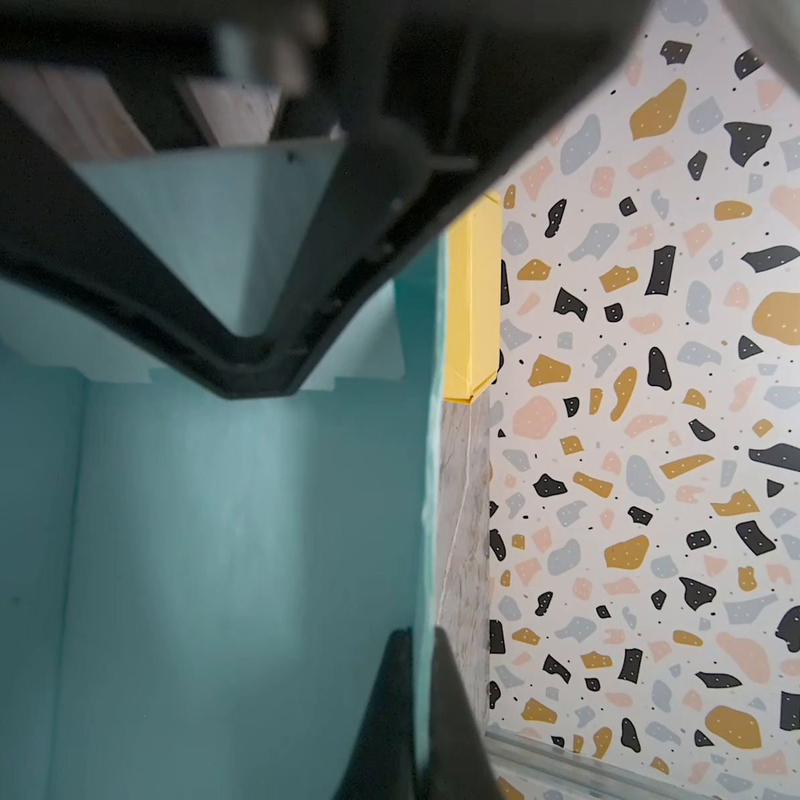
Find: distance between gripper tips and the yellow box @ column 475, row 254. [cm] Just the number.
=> 28.6
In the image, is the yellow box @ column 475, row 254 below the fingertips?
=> no
